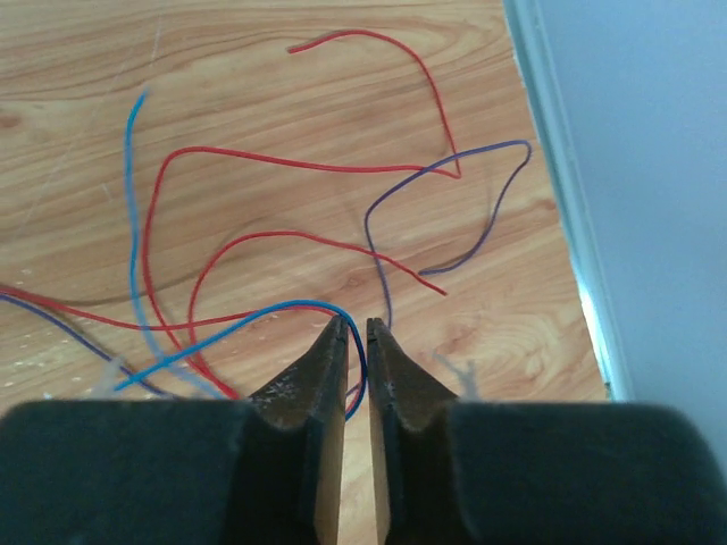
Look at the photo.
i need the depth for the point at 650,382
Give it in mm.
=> 351 millimetres
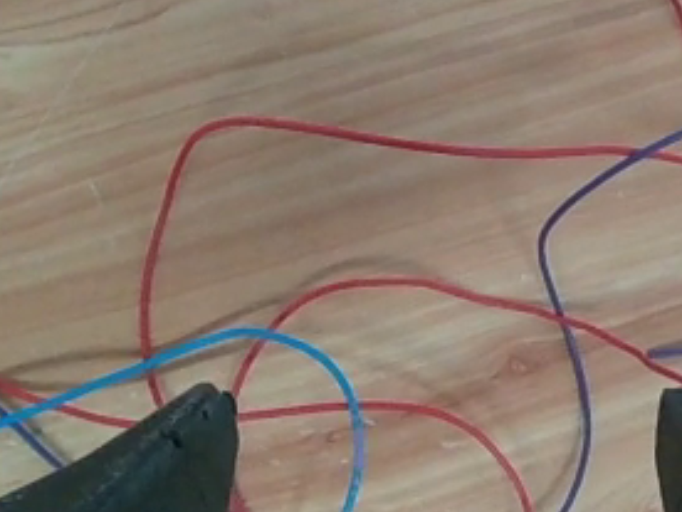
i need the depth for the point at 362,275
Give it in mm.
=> 254 millimetres
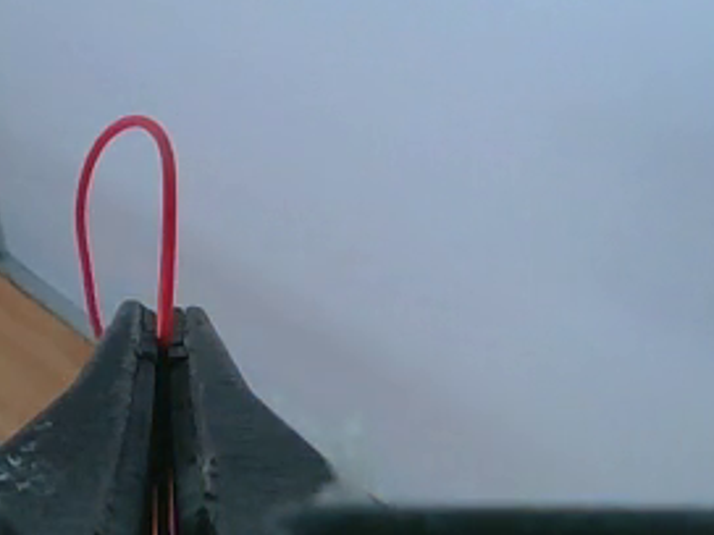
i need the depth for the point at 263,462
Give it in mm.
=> 90 millimetres
